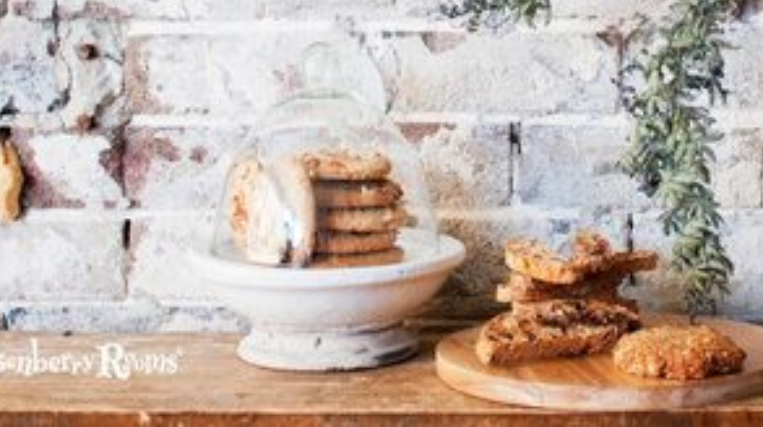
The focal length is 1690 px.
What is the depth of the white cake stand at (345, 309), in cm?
155.8
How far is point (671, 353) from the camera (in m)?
1.471
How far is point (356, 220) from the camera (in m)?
1.571
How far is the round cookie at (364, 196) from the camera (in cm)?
157.6
